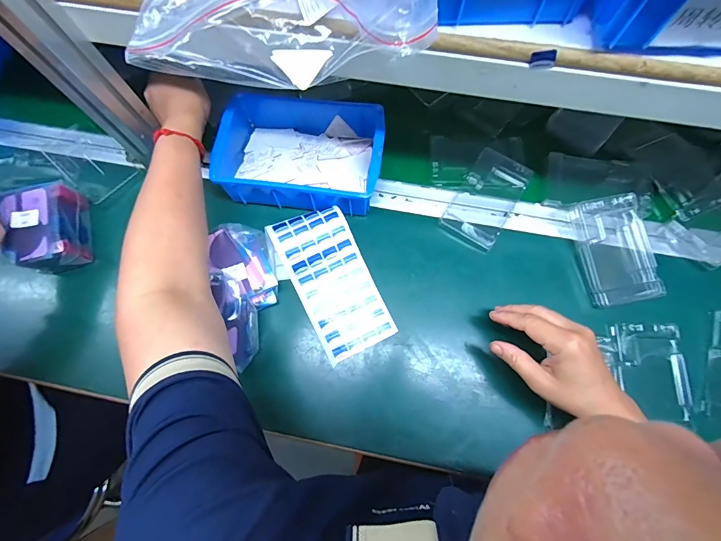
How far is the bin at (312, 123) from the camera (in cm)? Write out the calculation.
Endpoints: (214, 143), (382, 161)
Actual size ≈ 22.1 cm
Apparent size = √((382 − 214)² + (161 − 143)²) = 169 px
Focal length ≈ 370 px
Depth = focal length × actual size / apparent size = 370 × 22.1 / 169 = 48.4 cm
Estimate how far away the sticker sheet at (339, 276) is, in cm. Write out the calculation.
Endpoints: (300, 215), (366, 349)
Actual size ≈ 18.2 cm
Apparent size = √((366 − 300)² + (349 − 215)²) = 149 px
Depth = focal length × actual size / apparent size = 370 × 18.2 / 149 = 45.2 cm
